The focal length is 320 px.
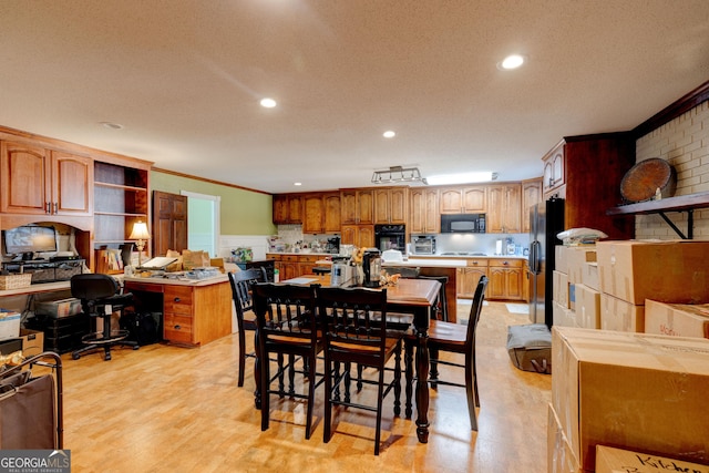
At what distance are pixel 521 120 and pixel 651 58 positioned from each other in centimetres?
104

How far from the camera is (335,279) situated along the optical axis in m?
2.42

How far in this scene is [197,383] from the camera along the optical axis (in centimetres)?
273

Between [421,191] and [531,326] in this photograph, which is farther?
[421,191]

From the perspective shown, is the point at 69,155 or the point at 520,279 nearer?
the point at 69,155

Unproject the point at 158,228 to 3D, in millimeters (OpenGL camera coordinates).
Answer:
(-2862, 114, -4723)

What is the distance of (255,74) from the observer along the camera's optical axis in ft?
6.70

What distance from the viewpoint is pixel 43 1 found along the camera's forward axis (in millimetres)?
1396

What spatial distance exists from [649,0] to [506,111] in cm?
127

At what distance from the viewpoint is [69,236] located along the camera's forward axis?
3893 millimetres

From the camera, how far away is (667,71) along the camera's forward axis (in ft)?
6.63

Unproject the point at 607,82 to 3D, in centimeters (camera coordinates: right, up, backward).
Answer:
(169, 103, -216)

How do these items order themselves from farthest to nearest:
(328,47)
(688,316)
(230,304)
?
(230,304) → (328,47) → (688,316)

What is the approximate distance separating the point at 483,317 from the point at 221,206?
507cm

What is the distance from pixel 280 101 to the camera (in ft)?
8.07

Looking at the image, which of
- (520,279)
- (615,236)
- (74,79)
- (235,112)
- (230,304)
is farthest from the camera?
(520,279)

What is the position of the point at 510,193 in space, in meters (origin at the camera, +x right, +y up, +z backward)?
(2.95, 0.82, -6.11)

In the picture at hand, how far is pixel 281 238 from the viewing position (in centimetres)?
809

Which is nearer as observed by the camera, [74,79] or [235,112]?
[74,79]

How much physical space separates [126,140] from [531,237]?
512cm

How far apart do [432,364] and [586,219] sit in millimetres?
2347

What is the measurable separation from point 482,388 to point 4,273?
4642 millimetres

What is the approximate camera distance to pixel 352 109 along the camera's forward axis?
8.55ft
